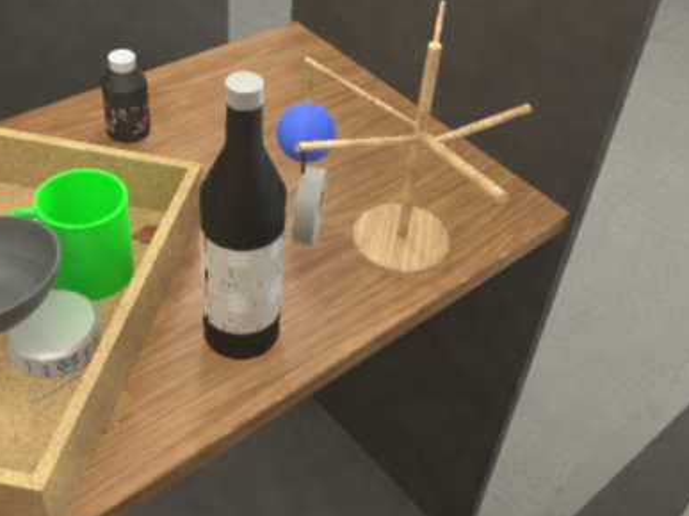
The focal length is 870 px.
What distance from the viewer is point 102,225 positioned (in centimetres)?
83.1

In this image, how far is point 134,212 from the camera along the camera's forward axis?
0.99m

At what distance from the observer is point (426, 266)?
95.8cm

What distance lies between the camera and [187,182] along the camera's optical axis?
927 mm

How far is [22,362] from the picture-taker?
31.89 inches

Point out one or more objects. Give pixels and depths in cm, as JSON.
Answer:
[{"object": "mug", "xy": [88, 248], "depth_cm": 84.2}, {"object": "bottle", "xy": [243, 232], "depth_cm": 74.1}]

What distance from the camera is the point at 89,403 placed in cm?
73.9

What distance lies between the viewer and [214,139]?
1.10m

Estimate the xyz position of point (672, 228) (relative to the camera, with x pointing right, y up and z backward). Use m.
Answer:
(0.898, 0.084, -2.351)

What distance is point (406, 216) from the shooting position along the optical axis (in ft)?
3.15
